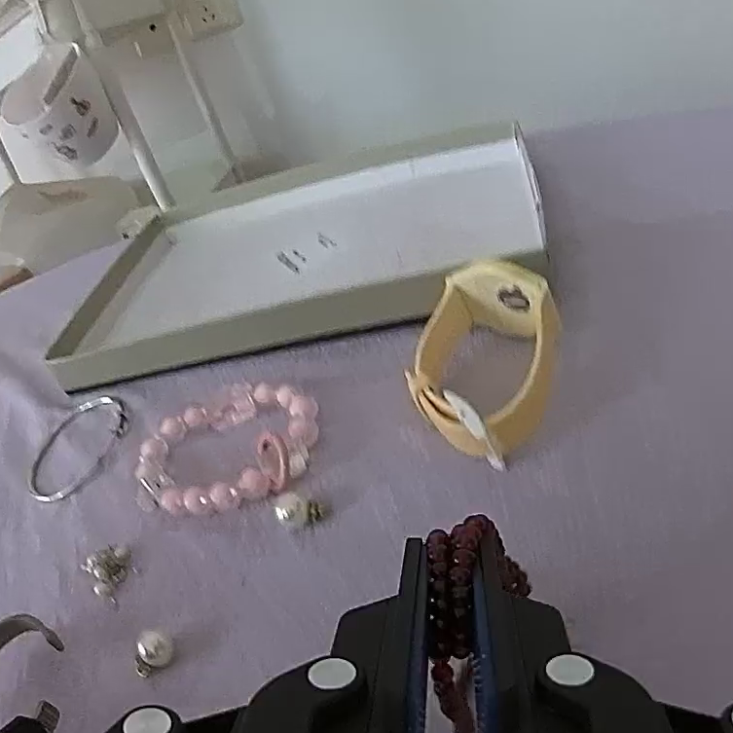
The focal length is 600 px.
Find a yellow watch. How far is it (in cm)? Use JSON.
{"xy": [501, 297], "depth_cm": 23.7}
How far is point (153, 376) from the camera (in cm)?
30.6
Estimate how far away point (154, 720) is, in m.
0.06
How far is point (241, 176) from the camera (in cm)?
81.7
